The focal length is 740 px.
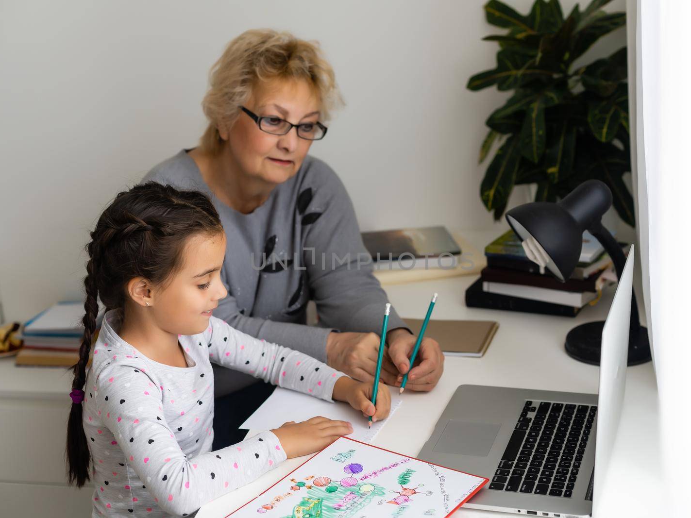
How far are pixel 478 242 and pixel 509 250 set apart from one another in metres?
0.43

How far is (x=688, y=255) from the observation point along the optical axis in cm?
96

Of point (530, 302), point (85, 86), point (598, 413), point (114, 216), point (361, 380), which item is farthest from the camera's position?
point (85, 86)

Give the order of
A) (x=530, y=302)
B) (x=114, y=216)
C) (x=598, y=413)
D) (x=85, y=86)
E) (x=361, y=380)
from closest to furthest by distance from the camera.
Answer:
(x=598, y=413) → (x=114, y=216) → (x=361, y=380) → (x=530, y=302) → (x=85, y=86)

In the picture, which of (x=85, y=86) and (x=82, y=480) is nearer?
(x=82, y=480)

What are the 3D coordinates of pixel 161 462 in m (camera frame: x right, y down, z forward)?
(-0.24, 0.27, 0.97)

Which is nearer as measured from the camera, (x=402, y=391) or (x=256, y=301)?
(x=402, y=391)

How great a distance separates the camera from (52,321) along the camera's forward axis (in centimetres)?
205

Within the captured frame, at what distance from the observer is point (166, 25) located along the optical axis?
6.73 feet

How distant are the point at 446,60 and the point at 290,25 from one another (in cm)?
45

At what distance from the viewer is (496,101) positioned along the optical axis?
6.75 ft

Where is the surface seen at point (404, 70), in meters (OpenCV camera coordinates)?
(0.17, -0.53, 2.08)

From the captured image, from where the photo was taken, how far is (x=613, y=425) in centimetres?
102

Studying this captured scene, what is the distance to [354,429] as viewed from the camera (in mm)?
1159

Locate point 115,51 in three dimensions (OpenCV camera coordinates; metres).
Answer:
(-0.64, -0.58, 2.07)

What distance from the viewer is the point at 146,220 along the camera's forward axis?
111 centimetres

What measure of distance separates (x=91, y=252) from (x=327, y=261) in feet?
2.16

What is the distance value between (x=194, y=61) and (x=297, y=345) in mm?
1009

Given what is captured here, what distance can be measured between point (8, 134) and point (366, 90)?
1.04 m

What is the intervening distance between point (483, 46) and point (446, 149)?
30cm

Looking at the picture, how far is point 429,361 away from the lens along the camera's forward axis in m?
1.30

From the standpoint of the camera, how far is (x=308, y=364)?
4.33ft

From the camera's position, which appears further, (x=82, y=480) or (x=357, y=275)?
(x=357, y=275)
